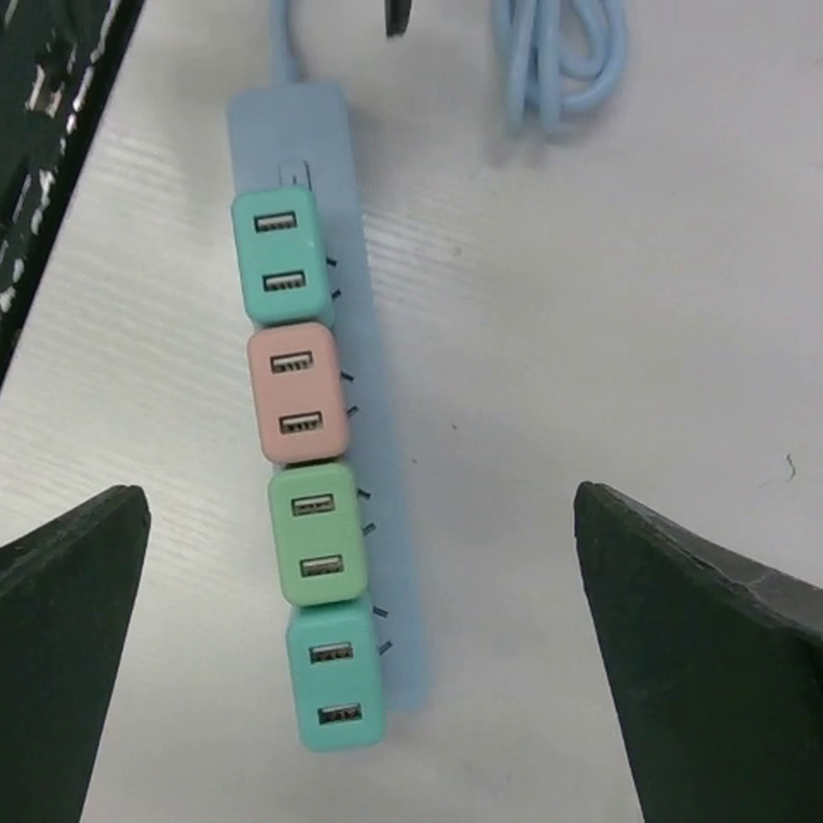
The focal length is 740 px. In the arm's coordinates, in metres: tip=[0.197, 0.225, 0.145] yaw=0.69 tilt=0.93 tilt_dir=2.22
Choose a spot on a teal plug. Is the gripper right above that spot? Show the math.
Teal plug: pixel (275, 258)
Where the gripper would land: (347, 481)
Gap right in the picture ≈ -0.021 m
Gap up in the picture ≈ 0.066 m
Picture right, in the arm's axes = (cos(yaw), sin(yaw)) = (cos(0.69), sin(0.69)) = (0.771, 0.637)
Picture up, in the arm's axes = (-sin(yaw), cos(yaw)) = (-0.637, 0.771)
Move = gap right × picture right + gap up × picture up = -0.021 × (0.771, 0.637) + 0.066 × (-0.637, 0.771) = (-0.058, 0.038) m
Goal = tip + move = (0.197, 0.225) + (-0.058, 0.038) = (0.139, 0.263) m
Distance to move = √((-0.058)² + 0.038²) = 0.069 m
Lined up (within 0.02 m)? 0.069 ≥ 0.02, so no
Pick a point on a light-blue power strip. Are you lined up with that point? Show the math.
Light-blue power strip: pixel (316, 120)
Where the gripper would land: (347, 481)
Gap right in the picture ≈ -0.009 m
Gap up in the picture ≈ 0.128 m
Picture right, in the arm's axes = (cos(yaw), sin(yaw)) = (cos(0.69), sin(0.69)) = (0.771, 0.637)
Picture up, in the arm's axes = (-sin(yaw), cos(yaw)) = (-0.637, 0.771)
Move = gap right × picture right + gap up × picture up = -0.009 × (0.771, 0.637) + 0.128 × (-0.637, 0.771) = (-0.088, 0.093) m
Goal = tip + move = (0.197, 0.225) + (-0.088, 0.093) = (0.109, 0.318) m
Distance to move = √((-0.088)² + 0.093²) = 0.128 m
Lined up (within 0.02 m)? 0.128 ≥ 0.02, so no
